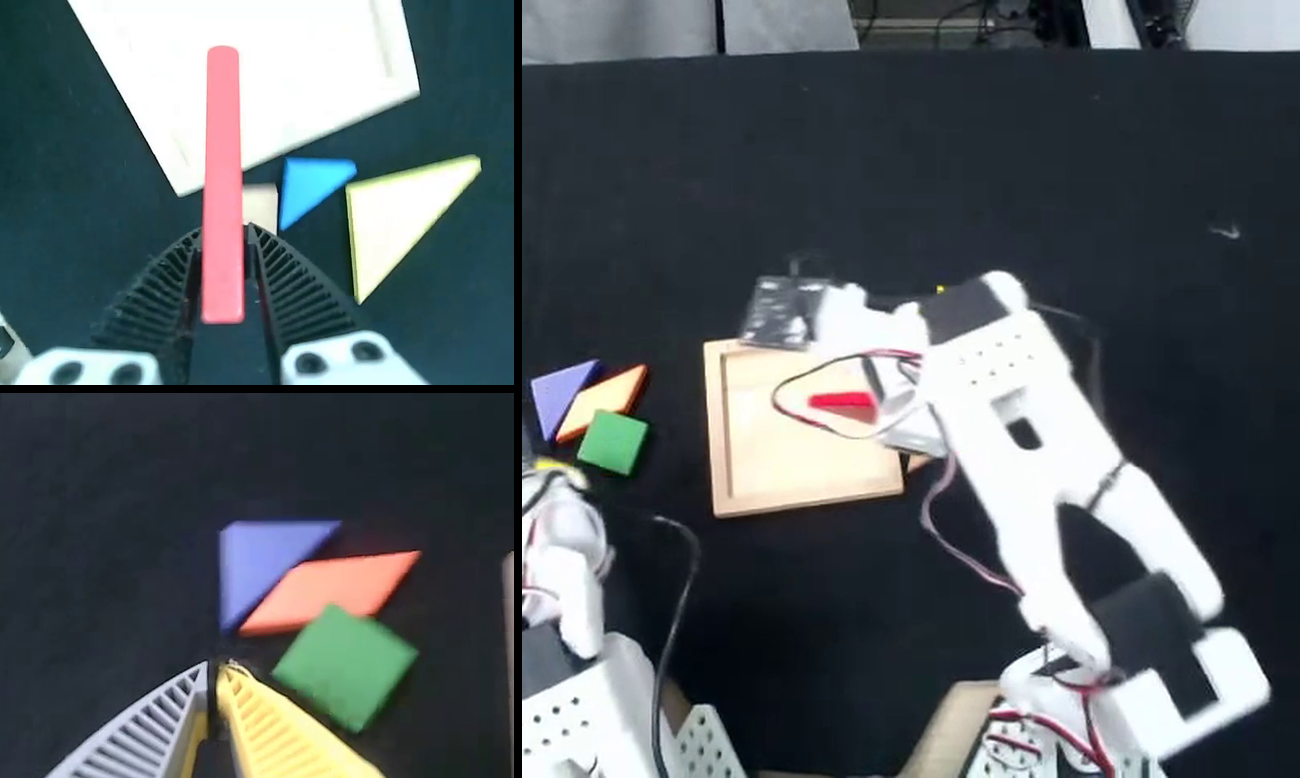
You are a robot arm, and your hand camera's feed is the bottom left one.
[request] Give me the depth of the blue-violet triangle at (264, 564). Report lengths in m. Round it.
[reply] 0.18m from the camera.
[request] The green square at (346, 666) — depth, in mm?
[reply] Around 161mm.
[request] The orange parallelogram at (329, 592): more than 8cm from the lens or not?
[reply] Yes.
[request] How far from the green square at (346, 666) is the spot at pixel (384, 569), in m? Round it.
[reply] About 0.04m.
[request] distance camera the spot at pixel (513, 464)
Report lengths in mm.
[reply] 214mm, roughly.
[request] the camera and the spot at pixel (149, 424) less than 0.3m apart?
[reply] Yes.
